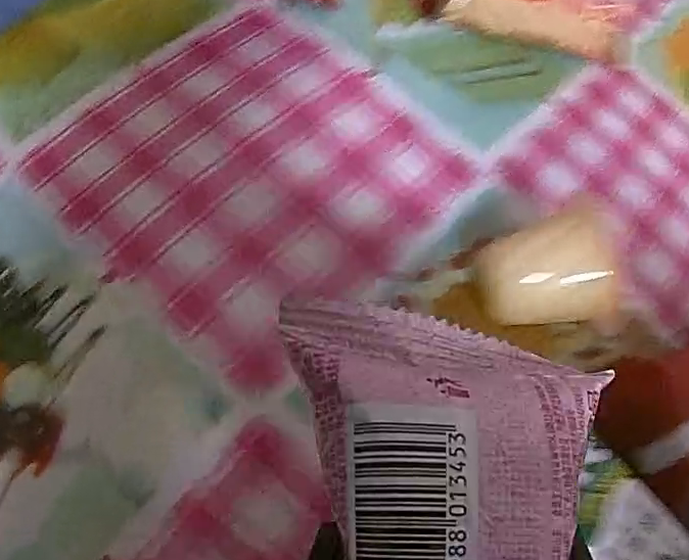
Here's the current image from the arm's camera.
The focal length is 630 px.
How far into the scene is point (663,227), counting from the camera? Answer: That's 24.2 cm.
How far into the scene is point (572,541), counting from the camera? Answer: That's 9.7 cm.
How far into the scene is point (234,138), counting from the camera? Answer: That's 21.9 cm.
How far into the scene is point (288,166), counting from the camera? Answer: That's 21.8 cm.
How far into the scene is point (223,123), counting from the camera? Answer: That's 22.1 cm.
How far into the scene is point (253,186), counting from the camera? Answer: That's 21.2 cm.
